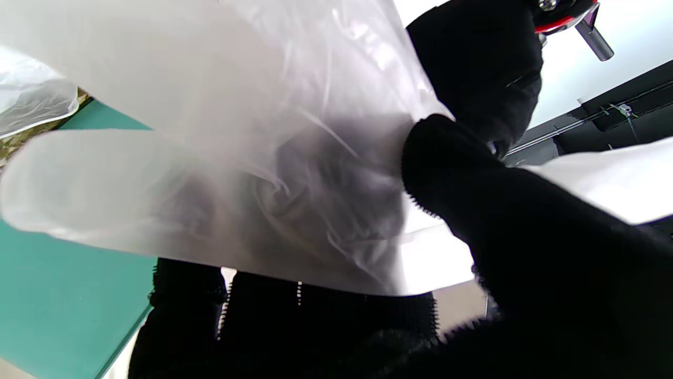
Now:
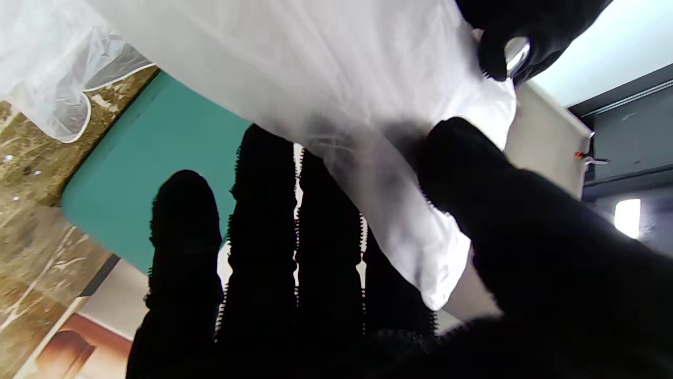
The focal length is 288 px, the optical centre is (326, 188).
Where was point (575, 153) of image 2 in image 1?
hidden
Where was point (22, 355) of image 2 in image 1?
out of view
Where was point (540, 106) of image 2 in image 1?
hidden
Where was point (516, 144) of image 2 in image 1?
hidden
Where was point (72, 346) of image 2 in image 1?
out of view
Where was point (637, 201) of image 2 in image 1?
hidden
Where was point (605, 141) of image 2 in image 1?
hidden
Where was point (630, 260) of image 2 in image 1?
on the gripper
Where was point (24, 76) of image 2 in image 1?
out of view
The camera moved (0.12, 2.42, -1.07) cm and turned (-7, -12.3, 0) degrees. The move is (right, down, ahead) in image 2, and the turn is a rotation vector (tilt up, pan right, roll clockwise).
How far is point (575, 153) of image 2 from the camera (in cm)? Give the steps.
Same point in image 1: hidden, so can't triangulate
Depth ≈ 113.0 cm
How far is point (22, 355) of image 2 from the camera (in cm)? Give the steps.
Same point in image 1: out of view, so can't triangulate
Depth ≈ 40.1 cm
